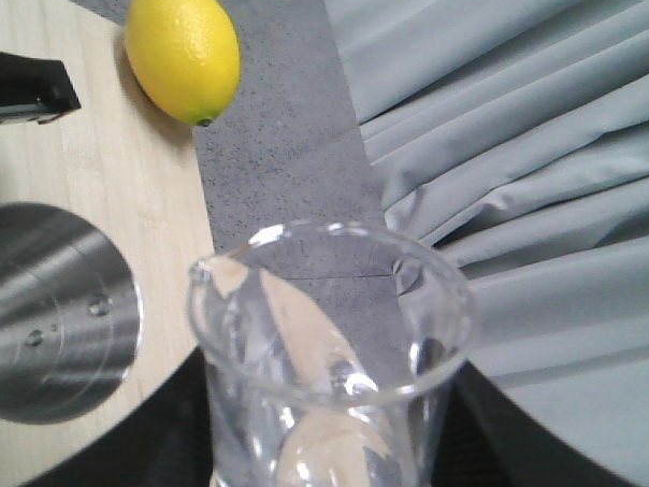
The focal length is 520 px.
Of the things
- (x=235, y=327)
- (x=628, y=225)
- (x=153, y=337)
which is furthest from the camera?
(x=628, y=225)

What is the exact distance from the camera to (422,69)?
25.08 inches

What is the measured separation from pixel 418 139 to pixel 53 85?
1.606 ft

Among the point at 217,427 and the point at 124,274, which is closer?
the point at 217,427

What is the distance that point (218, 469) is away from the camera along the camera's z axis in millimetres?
73

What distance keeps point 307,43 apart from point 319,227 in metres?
0.552

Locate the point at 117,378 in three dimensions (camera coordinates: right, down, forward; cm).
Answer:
(-4.6, 3.0, 12.0)

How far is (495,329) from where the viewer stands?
594 mm

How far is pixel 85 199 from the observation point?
0.269 m

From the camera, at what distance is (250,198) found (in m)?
0.424

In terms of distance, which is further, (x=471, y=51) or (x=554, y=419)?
(x=471, y=51)

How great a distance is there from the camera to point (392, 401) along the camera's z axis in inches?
3.71

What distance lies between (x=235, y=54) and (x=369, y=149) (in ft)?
1.192

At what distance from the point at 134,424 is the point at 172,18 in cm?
26.4

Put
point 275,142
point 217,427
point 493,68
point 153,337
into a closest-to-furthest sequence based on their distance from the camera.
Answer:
1. point 217,427
2. point 153,337
3. point 275,142
4. point 493,68

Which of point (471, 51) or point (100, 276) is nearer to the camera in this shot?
point (100, 276)

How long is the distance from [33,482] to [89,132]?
251 millimetres

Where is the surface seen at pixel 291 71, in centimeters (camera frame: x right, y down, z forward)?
(-3.5, -18.2, 55.7)

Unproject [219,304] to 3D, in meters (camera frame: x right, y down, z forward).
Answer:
(-0.020, 0.011, 0.099)

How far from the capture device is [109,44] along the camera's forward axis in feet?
1.030

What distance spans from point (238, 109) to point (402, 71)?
0.919 ft

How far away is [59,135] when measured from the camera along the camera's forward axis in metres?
0.267

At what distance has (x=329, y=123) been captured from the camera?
1.966 feet
